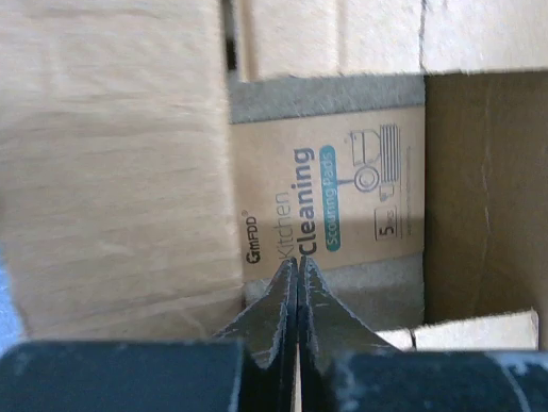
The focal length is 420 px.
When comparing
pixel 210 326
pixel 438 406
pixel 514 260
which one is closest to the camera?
pixel 438 406

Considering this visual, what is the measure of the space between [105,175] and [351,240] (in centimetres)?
14.2

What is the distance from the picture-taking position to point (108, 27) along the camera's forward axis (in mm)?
92

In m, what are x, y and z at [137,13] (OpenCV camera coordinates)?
(-0.029, -0.042, 0.093)

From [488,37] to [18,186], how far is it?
127mm

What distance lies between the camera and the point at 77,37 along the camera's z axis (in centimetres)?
9.2

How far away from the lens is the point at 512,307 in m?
0.17

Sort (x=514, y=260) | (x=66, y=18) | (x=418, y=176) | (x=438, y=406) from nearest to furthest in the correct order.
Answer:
(x=438, y=406) < (x=66, y=18) < (x=514, y=260) < (x=418, y=176)

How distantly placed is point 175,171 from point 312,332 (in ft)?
0.17

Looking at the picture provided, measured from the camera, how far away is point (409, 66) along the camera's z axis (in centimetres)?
11.6

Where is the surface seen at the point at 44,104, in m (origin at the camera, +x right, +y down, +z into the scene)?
(-0.049, -0.022, 0.093)

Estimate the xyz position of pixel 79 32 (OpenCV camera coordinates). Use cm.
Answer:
(-4.1, -3.7, 9.1)

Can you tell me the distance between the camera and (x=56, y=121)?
0.310ft

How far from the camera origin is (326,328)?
8.5 centimetres

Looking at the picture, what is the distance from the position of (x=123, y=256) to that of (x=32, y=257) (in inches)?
0.77

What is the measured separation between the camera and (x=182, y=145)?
0.10 metres

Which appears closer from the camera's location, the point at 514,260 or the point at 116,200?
the point at 116,200

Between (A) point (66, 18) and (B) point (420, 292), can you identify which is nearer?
(A) point (66, 18)

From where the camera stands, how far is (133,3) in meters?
0.09

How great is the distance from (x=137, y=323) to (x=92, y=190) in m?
0.04

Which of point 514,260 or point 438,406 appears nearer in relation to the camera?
point 438,406

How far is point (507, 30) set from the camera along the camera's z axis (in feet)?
0.38

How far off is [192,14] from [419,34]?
2.39 inches
